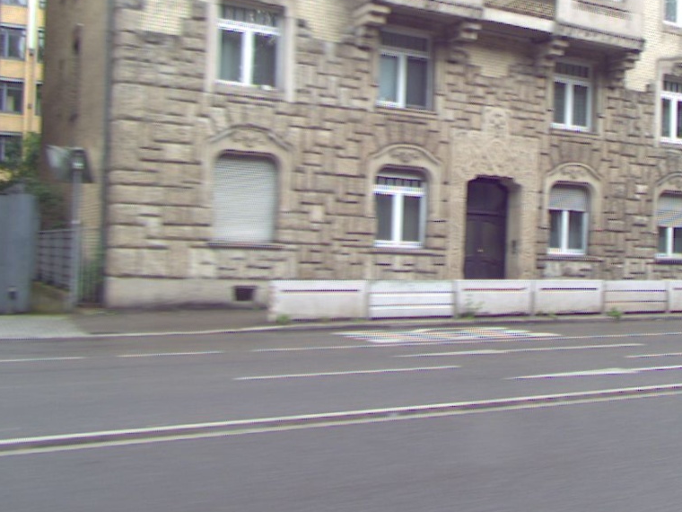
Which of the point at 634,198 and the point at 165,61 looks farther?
the point at 634,198

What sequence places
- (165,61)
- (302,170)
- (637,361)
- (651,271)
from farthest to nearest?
1. (651,271)
2. (302,170)
3. (165,61)
4. (637,361)

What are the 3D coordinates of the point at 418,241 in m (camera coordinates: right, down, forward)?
(2.00, -0.36, 22.32)

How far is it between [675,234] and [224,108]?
1440 centimetres

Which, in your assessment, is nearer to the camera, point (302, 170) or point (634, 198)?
point (302, 170)

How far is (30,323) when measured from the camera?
16.6 m

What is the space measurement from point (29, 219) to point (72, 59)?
4.48 meters

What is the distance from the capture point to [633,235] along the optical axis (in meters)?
25.0

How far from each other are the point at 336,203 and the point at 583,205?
784cm

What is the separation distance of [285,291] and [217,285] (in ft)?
8.88

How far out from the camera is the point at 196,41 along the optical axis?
64.1 feet

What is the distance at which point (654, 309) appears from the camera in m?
21.4

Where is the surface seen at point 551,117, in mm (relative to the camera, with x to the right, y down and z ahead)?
(5849, -3685, 24048)

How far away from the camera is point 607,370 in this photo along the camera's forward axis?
33.8 ft

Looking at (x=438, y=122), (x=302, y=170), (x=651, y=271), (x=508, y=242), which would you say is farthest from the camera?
(x=651, y=271)

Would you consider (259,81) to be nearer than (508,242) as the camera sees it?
Yes

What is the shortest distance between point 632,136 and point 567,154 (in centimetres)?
254

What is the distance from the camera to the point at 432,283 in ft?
62.8

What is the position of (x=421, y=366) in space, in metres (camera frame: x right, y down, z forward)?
(1.00, 1.30, 10.76)

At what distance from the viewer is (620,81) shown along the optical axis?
2467 cm

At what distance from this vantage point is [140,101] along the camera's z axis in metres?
19.1

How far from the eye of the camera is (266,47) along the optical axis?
20704 mm

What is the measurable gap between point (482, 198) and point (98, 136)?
10.5 meters
